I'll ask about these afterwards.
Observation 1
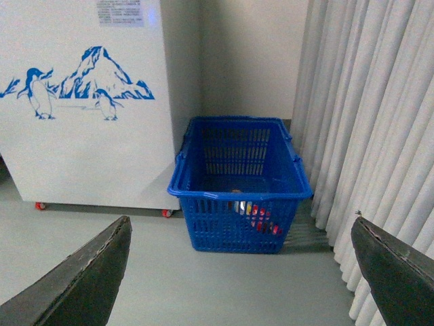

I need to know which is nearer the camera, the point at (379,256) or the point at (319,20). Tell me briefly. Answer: The point at (379,256) is the nearer one.
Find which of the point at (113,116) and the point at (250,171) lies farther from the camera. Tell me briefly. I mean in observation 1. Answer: The point at (250,171) is further.
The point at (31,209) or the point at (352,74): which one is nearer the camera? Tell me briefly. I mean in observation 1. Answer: The point at (352,74), I think.
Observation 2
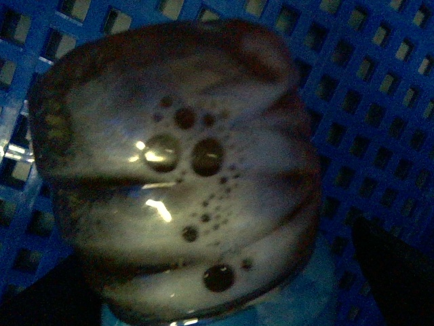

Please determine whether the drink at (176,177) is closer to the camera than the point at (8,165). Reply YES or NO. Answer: YES
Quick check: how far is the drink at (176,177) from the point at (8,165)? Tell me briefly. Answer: Best guess: 7.6cm.
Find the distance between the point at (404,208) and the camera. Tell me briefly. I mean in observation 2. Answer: 13.4cm, roughly.
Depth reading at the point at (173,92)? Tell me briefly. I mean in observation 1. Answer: I'd say 69.2cm.
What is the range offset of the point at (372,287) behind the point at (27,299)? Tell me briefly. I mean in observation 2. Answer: By about 2.2cm.
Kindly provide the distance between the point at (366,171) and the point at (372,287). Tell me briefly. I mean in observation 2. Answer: 5.7cm
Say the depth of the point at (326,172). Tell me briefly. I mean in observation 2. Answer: About 11.9cm.
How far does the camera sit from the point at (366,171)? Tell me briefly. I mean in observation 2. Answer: Close to 12.5cm.
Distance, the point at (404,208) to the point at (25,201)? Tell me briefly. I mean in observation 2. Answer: It's about 16.8cm.
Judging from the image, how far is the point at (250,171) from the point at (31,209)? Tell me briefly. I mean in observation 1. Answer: Roughly 78.5cm.
